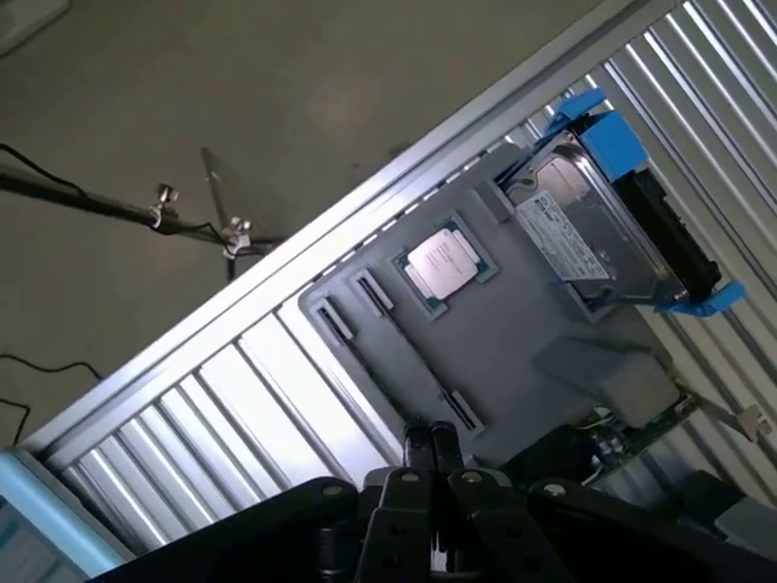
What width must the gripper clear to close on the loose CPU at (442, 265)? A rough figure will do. around 2 inches
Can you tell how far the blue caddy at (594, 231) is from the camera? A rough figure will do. around 10 inches
